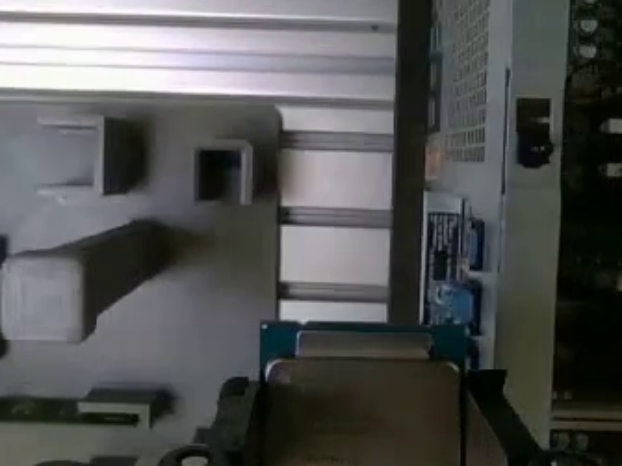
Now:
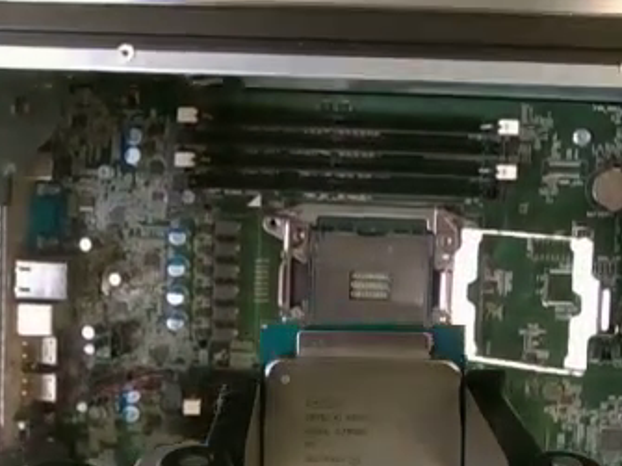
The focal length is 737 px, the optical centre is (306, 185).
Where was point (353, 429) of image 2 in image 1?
moved
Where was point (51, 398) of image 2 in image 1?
hidden
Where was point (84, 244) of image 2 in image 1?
out of view
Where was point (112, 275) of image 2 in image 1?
out of view
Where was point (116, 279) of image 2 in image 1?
hidden
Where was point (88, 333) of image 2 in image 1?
hidden
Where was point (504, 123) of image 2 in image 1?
out of view
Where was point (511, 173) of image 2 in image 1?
out of view
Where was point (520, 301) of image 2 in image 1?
out of view
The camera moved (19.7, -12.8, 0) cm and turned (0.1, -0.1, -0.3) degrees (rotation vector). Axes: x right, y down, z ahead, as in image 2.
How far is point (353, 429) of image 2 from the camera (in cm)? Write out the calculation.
Same point in image 1: it moved, so can't triangulate
Depth by eye: about 15.7 cm
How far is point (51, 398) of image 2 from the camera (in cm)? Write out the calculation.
Same point in image 1: hidden, so can't triangulate
Depth by eye: about 34.5 cm
